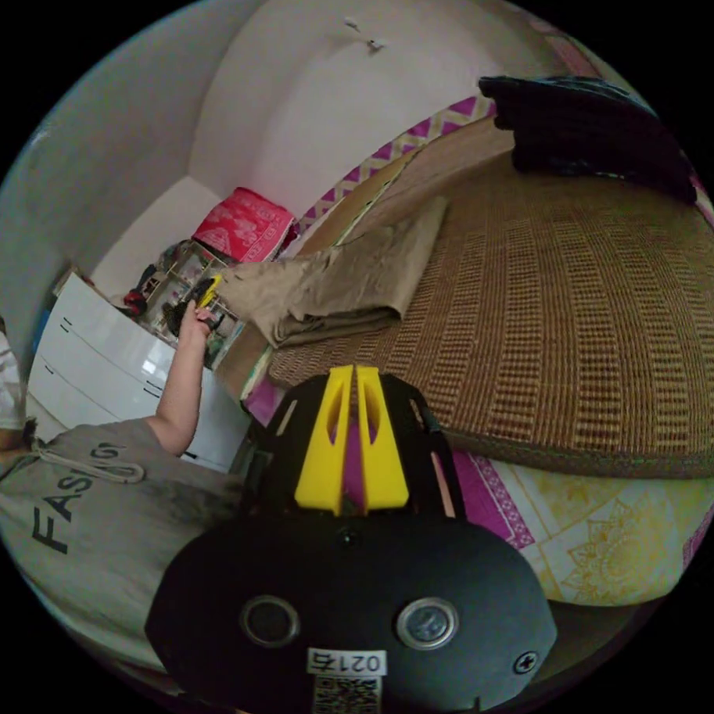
Q1. What depth would a depth sensor at the camera report for the spot at pixel x=270, y=246 in m?
A1. ~2.81 metres

Q2. What's the depth of the spot at pixel x=252, y=254 in this frame in m?
A2. ~2.72 metres

Q3. i need the depth for the spot at pixel x=238, y=185
Measure in m.
A3. ~2.58 metres

Q4. From the camera, how far is the spot at pixel x=278, y=218 in m?
A4. ~2.81 metres

